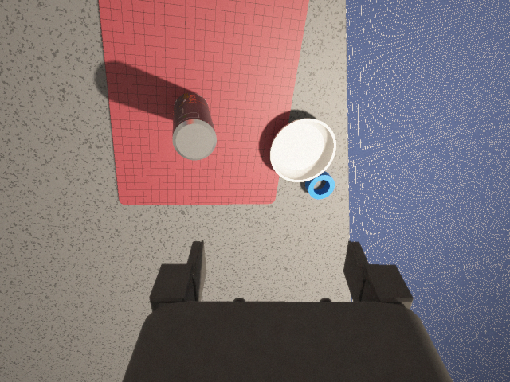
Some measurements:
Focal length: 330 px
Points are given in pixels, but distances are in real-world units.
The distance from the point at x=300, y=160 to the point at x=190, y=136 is 250 millimeters.
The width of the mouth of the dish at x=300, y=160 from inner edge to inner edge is 108 millimeters.
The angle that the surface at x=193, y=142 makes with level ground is 0 degrees.
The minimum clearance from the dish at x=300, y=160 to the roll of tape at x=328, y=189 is 8 millimeters.
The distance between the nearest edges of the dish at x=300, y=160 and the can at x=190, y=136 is 111 millimeters.
